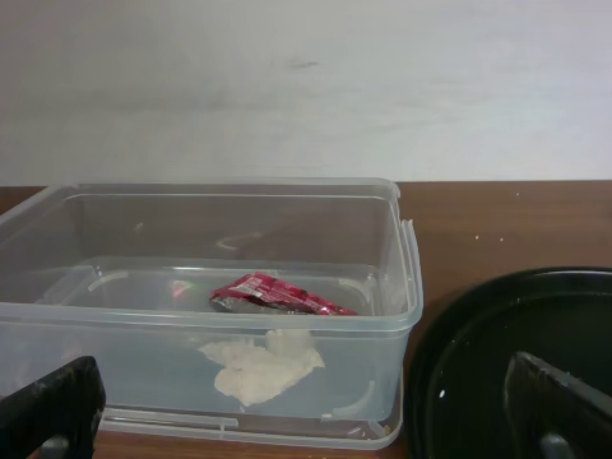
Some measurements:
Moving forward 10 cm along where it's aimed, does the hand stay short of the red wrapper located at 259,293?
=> yes
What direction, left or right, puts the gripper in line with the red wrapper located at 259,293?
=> left
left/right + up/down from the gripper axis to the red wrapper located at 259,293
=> left by 4.2 cm, then down by 14.3 cm
